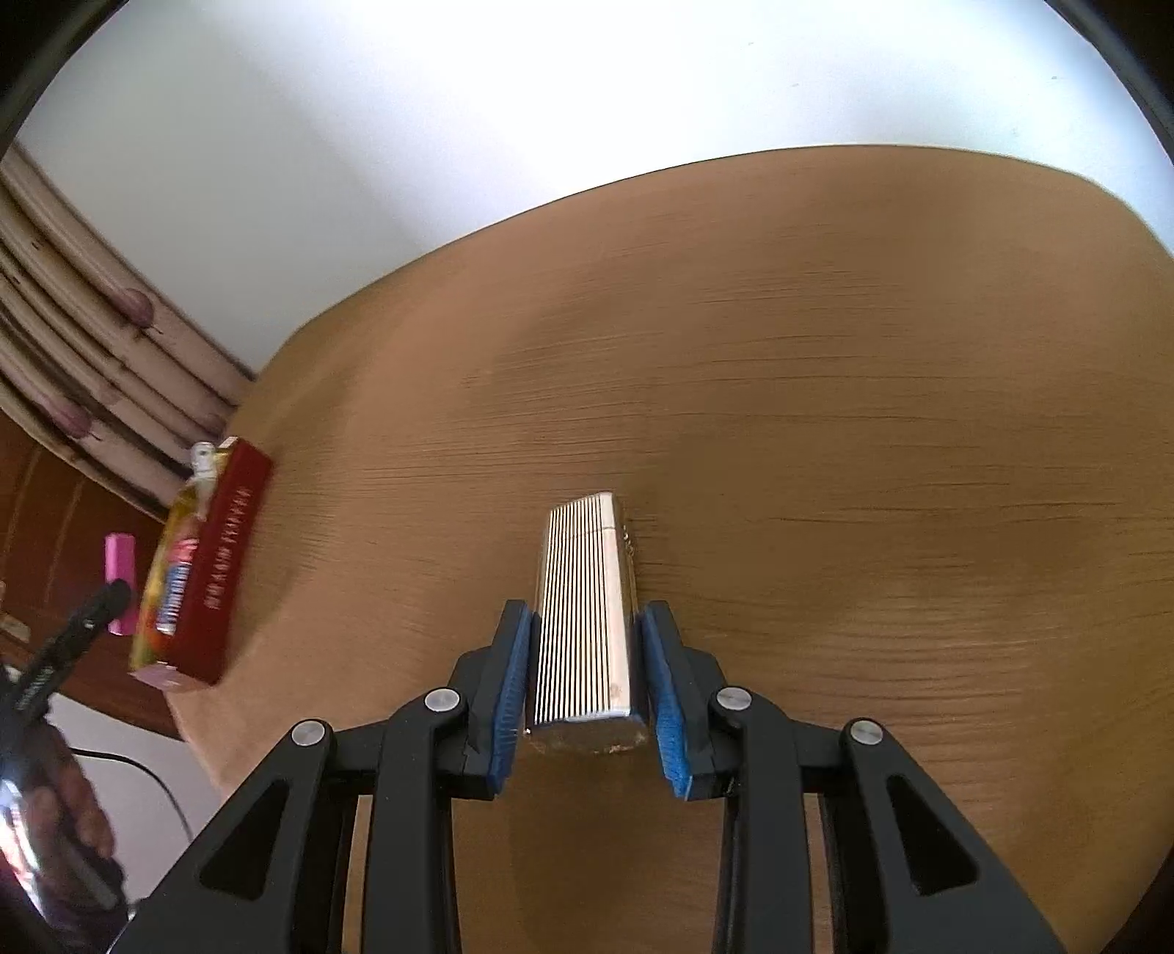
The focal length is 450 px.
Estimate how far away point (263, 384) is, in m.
0.618
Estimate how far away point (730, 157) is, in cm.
30.2
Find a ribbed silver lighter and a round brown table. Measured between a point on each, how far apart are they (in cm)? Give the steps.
Ribbed silver lighter: pixel (584, 610), depth ~ 11.5 cm
Round brown table: pixel (844, 412), depth ~ 14.1 cm
Gap across the image ~ 11.1 cm
Depth gap = 14.1 - 11.5 = 2.6 cm
Total distance = sqrt(gap across the image**2 + depth gap**2) = sqrt(11.1**2 + 2.6**2) = 11.4 cm
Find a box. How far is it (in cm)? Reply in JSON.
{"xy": [213, 580], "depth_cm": 26.7}
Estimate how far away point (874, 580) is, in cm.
11.1
